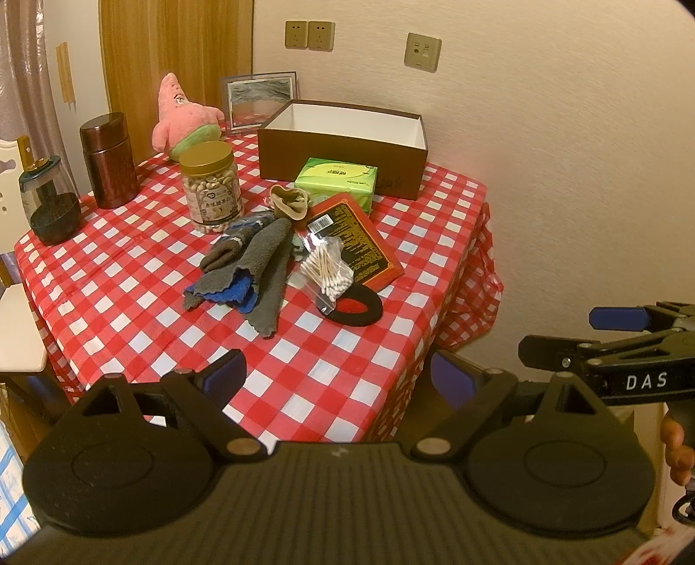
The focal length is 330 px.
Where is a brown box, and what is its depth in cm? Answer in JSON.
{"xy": [396, 134], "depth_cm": 78.2}
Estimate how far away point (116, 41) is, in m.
0.46
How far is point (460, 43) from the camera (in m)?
0.56
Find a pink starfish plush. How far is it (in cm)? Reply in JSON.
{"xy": [186, 124], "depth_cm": 65.0}
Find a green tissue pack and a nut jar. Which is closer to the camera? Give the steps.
Green tissue pack: pixel (322, 177), depth: about 52.8 cm
Nut jar: pixel (208, 167), depth: about 45.1 cm
Compare the depths: 45.1 < 52.8
Closer: nut jar
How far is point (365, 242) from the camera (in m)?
0.48
